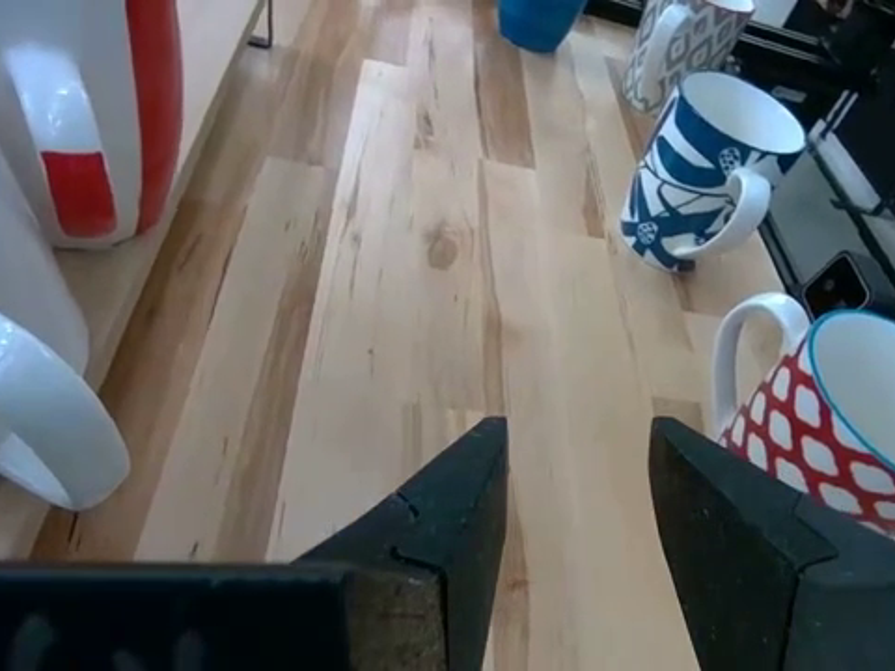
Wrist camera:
**Relative to the claw's center line in the wrist camera, how far up or down is the red-and-white patterned mug at 894,468 in inches?**
Down 2.2 in.

**Would lining up on the red-and-white patterned mug at 894,468 mean heading right?**
Yes.

**In this picture, how far from the camera is the red-and-white patterned mug at 894,468 in inches?**
~8.0 in.

